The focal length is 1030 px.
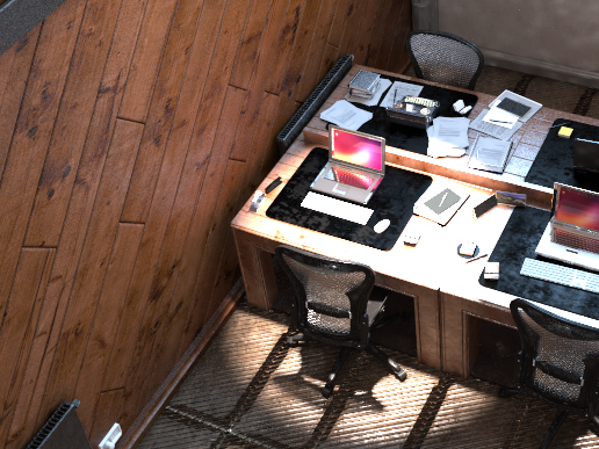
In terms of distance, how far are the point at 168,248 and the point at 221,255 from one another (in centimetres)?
64

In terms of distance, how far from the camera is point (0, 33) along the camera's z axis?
423 centimetres

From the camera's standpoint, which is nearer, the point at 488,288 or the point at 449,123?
the point at 488,288

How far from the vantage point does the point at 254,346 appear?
6536 millimetres

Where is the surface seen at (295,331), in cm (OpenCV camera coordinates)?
(-2, 62, 604)

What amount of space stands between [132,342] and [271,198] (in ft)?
4.00

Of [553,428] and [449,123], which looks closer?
[553,428]

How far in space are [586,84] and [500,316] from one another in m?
3.06

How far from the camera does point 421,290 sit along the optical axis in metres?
5.81

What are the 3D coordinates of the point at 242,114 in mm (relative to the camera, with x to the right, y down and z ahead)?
(-348, -672, 6270)

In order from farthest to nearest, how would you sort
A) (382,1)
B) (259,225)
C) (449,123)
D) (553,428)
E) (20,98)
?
(382,1) > (449,123) > (259,225) > (553,428) > (20,98)

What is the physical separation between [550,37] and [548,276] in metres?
2.90

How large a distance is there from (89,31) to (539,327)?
2.79 m

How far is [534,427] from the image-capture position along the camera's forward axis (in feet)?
19.3

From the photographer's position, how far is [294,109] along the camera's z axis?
6.88 m

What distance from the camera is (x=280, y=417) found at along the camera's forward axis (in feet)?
20.2

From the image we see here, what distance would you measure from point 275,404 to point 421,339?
0.95 meters

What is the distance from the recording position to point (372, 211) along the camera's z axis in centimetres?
617

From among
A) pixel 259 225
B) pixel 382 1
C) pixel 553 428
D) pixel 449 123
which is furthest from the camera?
pixel 382 1

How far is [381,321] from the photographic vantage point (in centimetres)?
642

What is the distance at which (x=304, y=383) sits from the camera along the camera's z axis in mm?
6299

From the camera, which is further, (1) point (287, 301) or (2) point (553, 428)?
(1) point (287, 301)

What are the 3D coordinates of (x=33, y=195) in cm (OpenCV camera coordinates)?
(-121, -14, 477)
